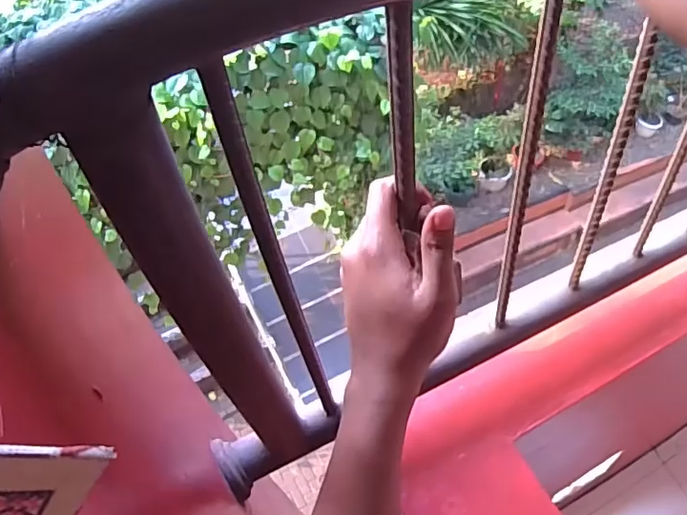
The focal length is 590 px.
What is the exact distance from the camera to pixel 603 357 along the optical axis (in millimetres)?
654

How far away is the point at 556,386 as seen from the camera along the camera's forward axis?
0.63 meters

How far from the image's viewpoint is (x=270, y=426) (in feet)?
1.63

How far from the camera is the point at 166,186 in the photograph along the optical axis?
0.29m
